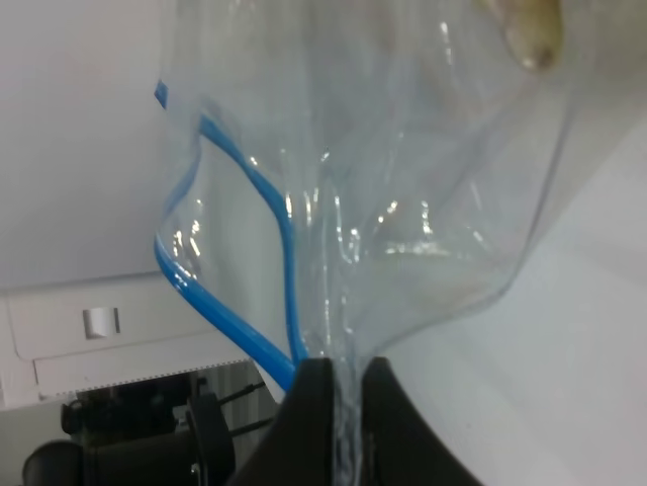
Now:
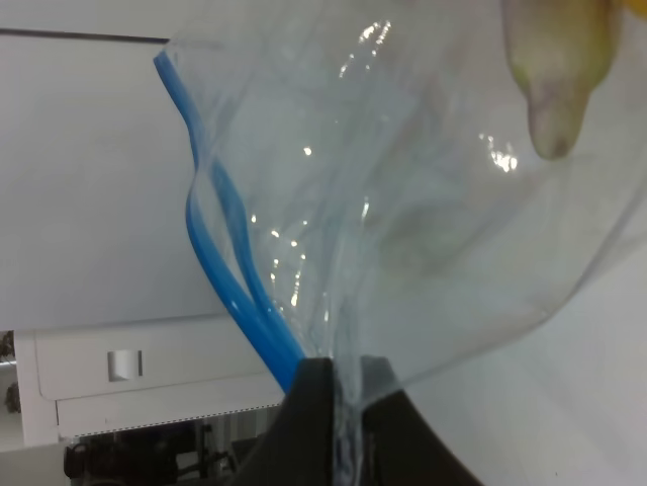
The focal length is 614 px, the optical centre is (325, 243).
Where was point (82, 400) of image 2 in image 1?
[60, 359]
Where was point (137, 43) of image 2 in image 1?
out of view
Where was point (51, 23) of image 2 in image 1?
out of view
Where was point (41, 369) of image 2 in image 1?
[16, 329]
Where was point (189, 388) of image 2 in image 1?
[168, 343]
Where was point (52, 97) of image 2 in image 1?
out of view
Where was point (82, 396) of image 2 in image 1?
[60, 355]
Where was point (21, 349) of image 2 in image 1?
out of view
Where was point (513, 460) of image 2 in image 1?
[435, 408]
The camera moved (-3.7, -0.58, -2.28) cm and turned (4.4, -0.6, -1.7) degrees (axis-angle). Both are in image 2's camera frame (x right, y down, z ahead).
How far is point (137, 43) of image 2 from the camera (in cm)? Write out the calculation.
In image 1: out of view, so can't triangulate
Depth by eye ~ 54.6 cm
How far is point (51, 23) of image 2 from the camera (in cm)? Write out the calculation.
In image 1: out of view, so can't triangulate
Depth by eye ~ 52.3 cm
